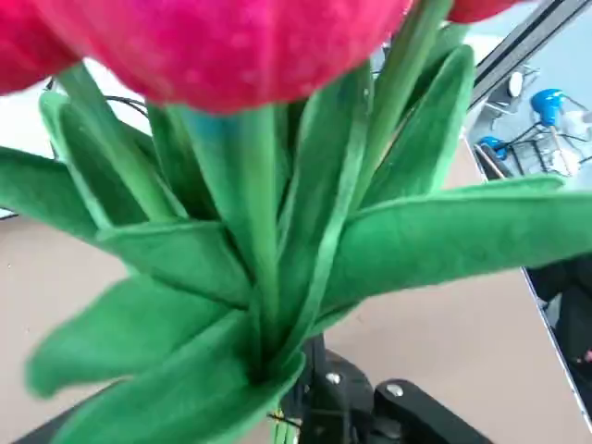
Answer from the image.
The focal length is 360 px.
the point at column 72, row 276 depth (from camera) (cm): 60.5
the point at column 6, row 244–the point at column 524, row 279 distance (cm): 96.2
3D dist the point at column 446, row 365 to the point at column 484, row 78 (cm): 53.0
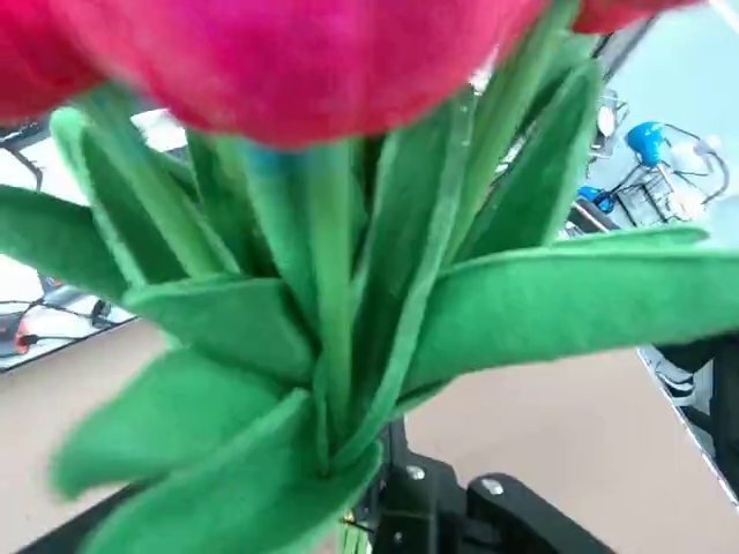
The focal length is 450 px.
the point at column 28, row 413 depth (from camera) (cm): 61.2
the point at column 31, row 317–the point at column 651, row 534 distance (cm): 93.1
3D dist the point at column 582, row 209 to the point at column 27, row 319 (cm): 148.9
